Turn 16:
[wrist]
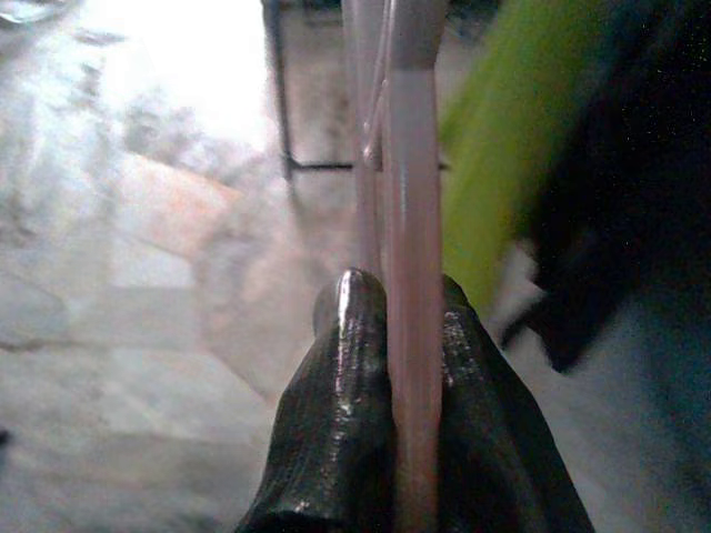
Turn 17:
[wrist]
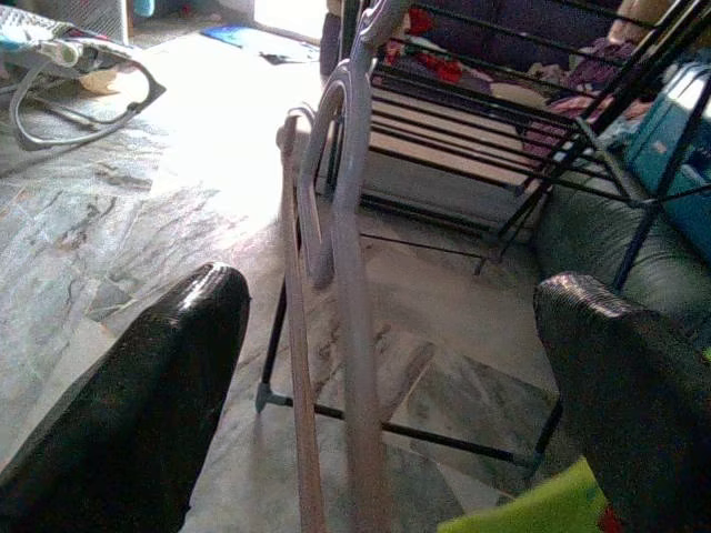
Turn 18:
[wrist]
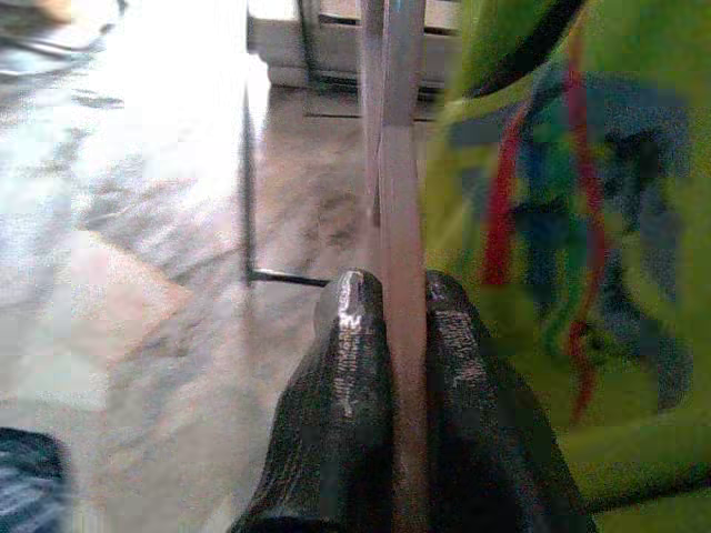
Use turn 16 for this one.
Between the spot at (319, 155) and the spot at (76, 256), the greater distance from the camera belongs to the spot at (319, 155).
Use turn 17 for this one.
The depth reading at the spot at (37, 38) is 1.388 m.
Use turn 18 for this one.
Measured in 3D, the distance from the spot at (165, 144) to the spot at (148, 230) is 0.307 m.
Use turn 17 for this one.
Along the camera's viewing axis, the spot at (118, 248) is 1.039 m out.
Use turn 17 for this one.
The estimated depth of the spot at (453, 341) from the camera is 1.050 m.
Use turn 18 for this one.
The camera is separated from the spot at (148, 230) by 0.931 m.
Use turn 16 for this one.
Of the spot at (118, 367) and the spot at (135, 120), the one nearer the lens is the spot at (118, 367).
